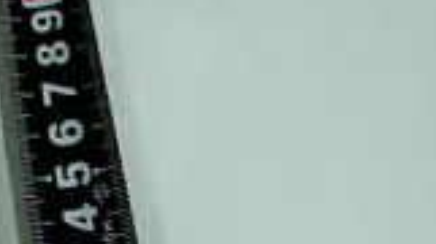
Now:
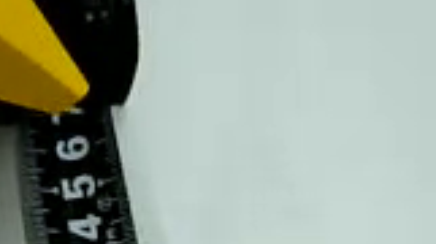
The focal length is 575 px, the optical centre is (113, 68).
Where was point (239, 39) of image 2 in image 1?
out of view
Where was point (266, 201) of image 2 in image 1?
out of view
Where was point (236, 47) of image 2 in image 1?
out of view
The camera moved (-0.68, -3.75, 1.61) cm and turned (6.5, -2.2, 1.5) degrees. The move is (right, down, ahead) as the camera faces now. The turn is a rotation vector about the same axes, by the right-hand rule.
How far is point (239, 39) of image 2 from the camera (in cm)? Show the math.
Same point in image 1: out of view, so can't triangulate
Estimated depth ≈ 16.2 cm
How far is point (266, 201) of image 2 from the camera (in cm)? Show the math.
Same point in image 1: out of view, so can't triangulate
Estimated depth ≈ 14.1 cm
